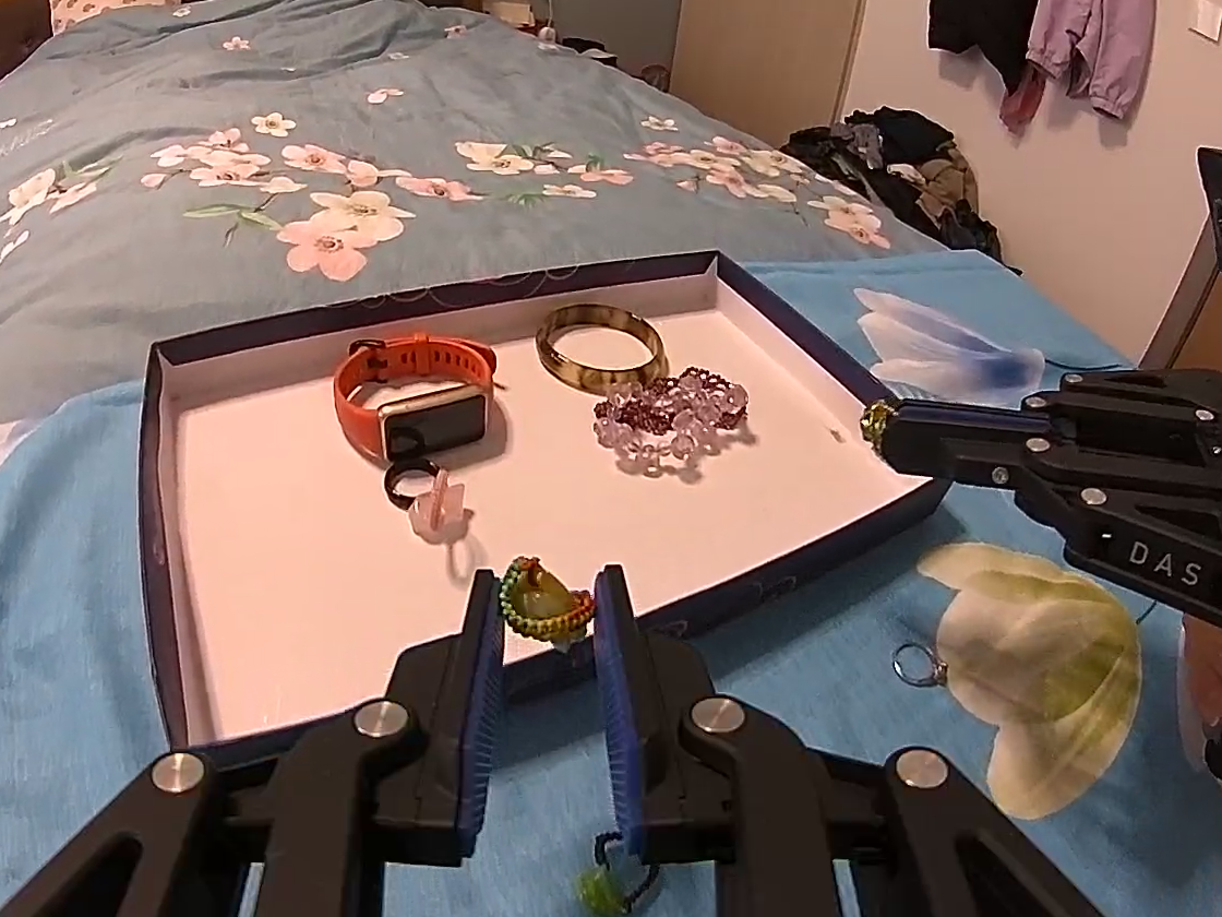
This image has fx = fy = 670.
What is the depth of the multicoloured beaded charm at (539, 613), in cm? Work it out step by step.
Physical size ≈ 1.2 cm
Opposite edges: (523, 637), (561, 581)
Size in the image = √((561 − 523)² + (637 − 581)²) = 68 px
Depth = focal length × physical size / size in the image = 670 × 1.2 / 68 = 11.8 cm
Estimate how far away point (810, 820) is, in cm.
5.9
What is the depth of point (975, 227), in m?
1.397
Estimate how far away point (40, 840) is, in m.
0.122
